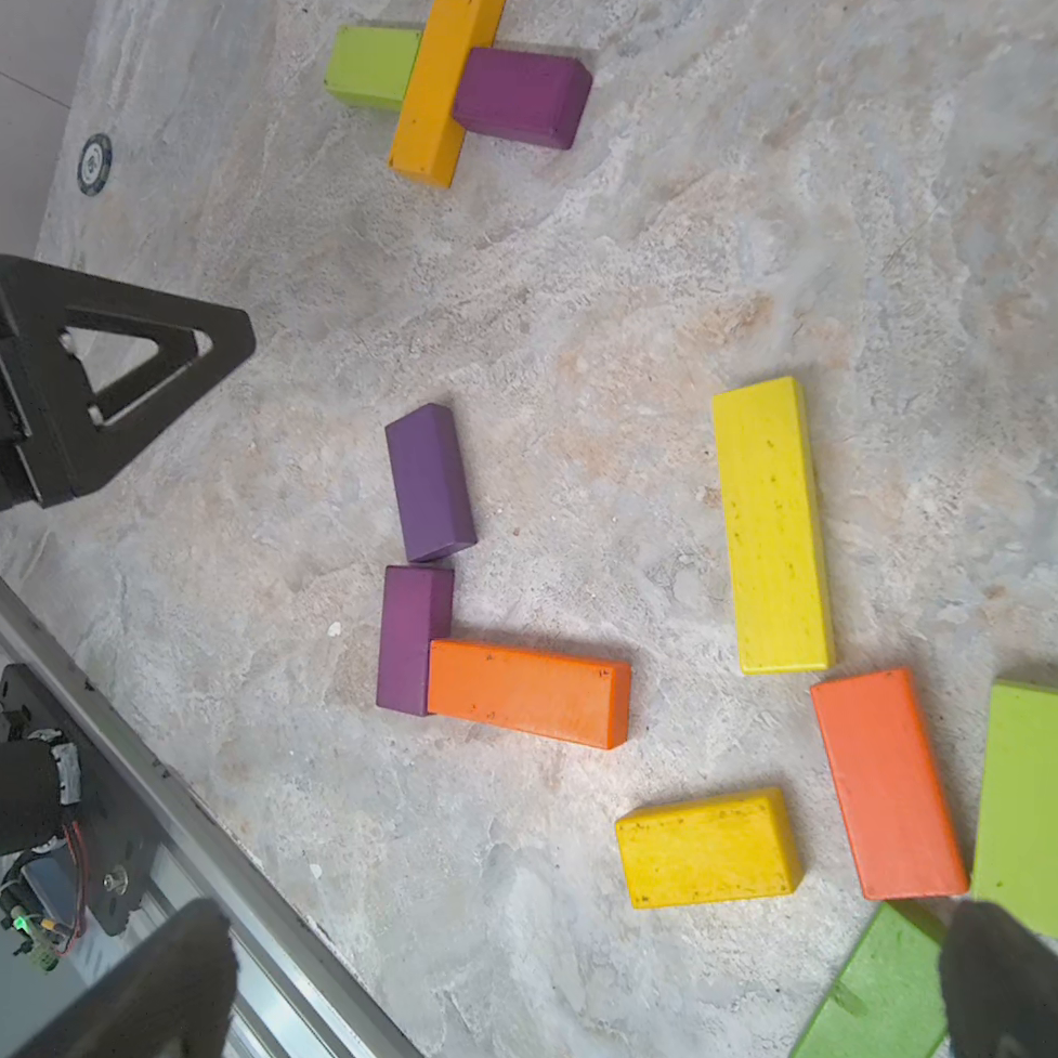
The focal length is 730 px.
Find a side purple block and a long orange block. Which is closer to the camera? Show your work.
Side purple block: pixel (434, 501), depth ~ 32.2 cm
Long orange block: pixel (896, 818), depth ~ 21.9 cm
Comparison: 21.9 < 32.2
Closer: long orange block
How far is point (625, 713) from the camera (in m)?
0.279
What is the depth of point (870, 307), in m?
0.246
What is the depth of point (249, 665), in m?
0.401
